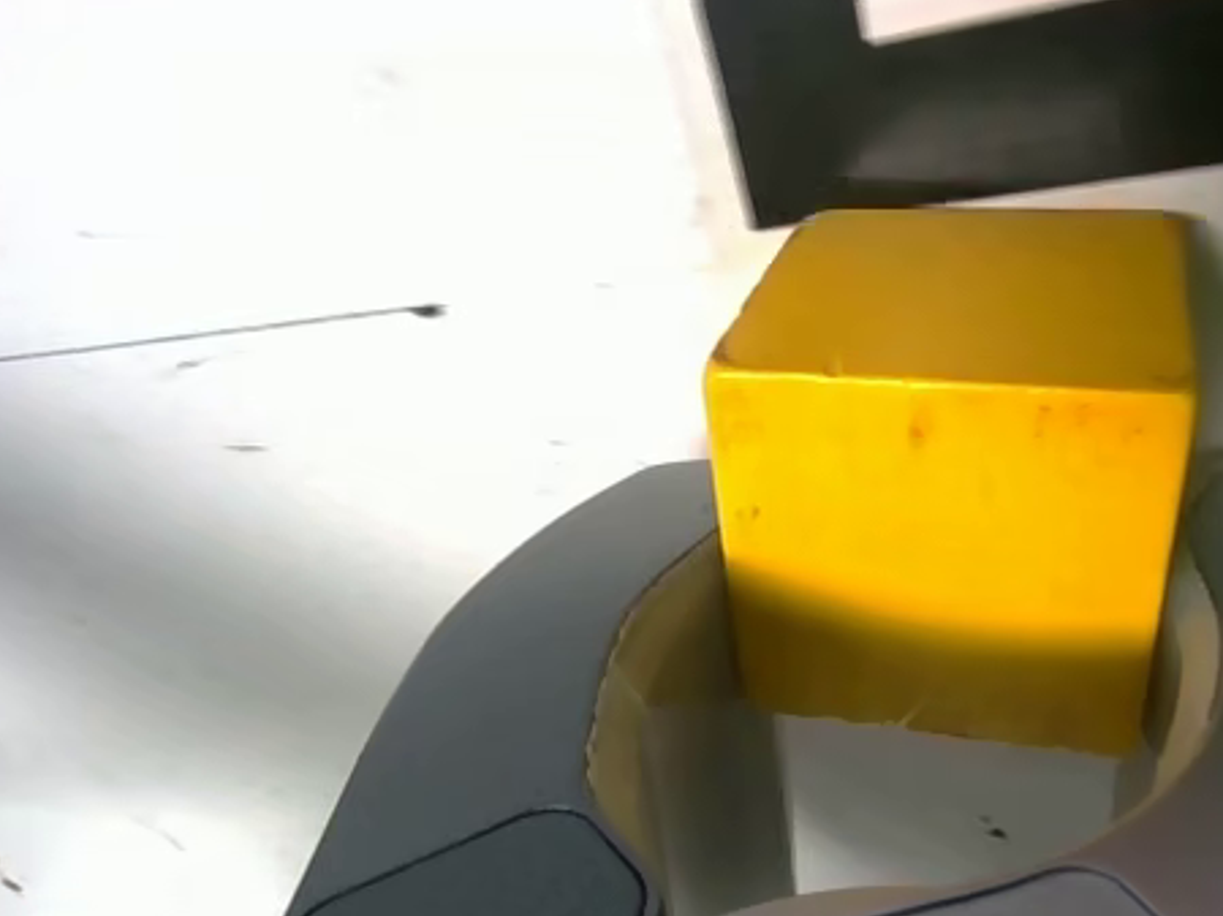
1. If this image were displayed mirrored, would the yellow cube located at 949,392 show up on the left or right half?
left
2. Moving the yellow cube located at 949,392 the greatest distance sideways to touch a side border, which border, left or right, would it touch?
left
